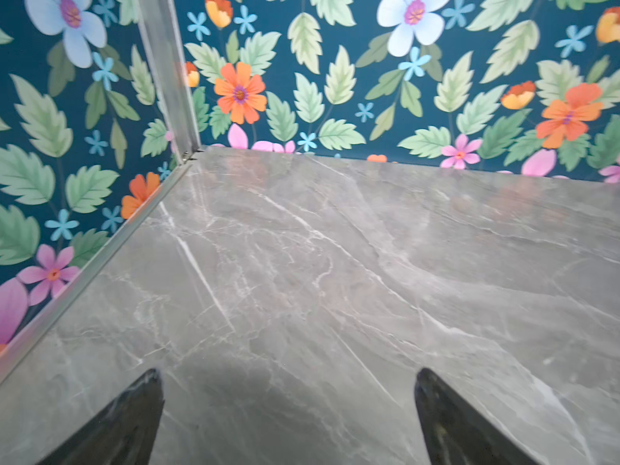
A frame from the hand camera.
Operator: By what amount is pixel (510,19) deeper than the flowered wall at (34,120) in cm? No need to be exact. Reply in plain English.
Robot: The depth of pixel (510,19) exceeds that of the flowered wall at (34,120) by 9 cm.
